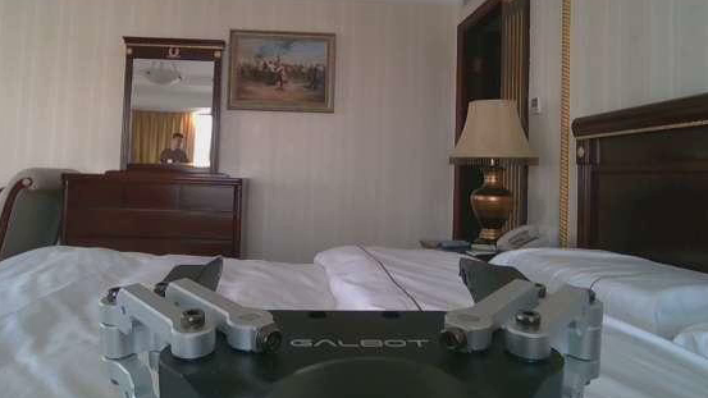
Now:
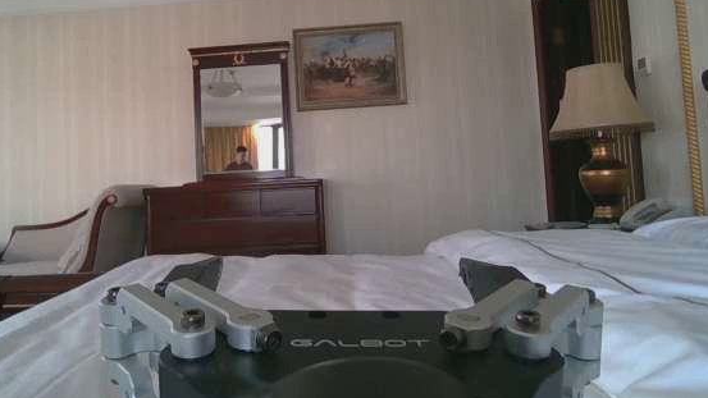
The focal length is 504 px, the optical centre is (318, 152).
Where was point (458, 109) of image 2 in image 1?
[381, 123]
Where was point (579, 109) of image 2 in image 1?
[476, 139]
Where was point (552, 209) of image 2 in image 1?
[456, 225]
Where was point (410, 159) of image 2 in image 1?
[331, 166]
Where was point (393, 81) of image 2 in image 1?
[322, 89]
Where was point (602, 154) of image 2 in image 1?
[492, 181]
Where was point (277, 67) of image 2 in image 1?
[211, 64]
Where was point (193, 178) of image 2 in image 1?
[117, 166]
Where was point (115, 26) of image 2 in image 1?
[49, 5]
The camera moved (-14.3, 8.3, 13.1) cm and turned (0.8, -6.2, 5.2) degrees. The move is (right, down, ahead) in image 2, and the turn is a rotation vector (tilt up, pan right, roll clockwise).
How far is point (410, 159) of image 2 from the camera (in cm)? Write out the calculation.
In image 1: (331, 166)
Lens distortion: small
With the camera's turn undone = (331, 166) rotated by (-0.8, 6.2, -5.2) degrees = (387, 169)
Parallax in x = 387 - 410 = -23 px
Pixels from centre = 387 - 318 = 69 px
Depth = (focal length * move right - pixels from centre * move ahead) / parallax = (504 * (-14.3) - 69 * 13.1) / (-23) = (-7207.2 - 903.9) / (-23) = -8111.1 / (-23) = 352.7 cm
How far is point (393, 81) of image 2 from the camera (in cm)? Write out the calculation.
In image 1: (322, 89)
Lens distortion: small
With the camera's turn undone = (322, 89) rotated by (-0.8, 6.2, -5.2) degrees = (371, 93)
Parallax in x = 371 - 393 = -22 px
Pixels from centre = 371 - 318 = 53 px
Depth = (focal length * move right - pixels from centre * move ahead) / parallax = (504 * (-14.3) - 53 * 13.1) / (-22) = (-7207.2 - 694.3) / (-22) = -7901.5 / (-22) = 359.2 cm
